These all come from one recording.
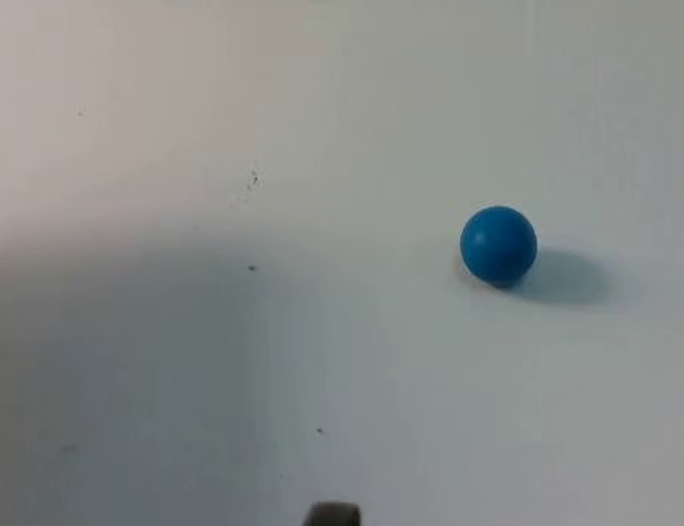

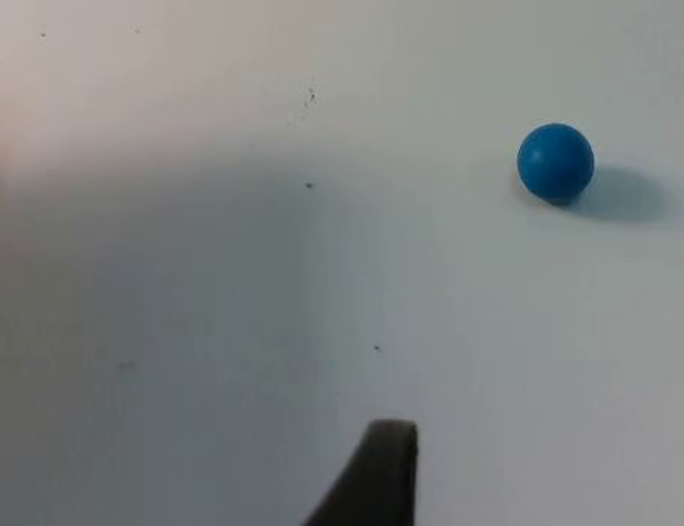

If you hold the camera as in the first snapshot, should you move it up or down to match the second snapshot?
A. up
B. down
B. down
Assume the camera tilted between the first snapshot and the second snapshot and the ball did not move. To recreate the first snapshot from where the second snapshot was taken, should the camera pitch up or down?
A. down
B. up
B. up
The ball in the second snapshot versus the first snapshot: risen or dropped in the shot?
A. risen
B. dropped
A. risen
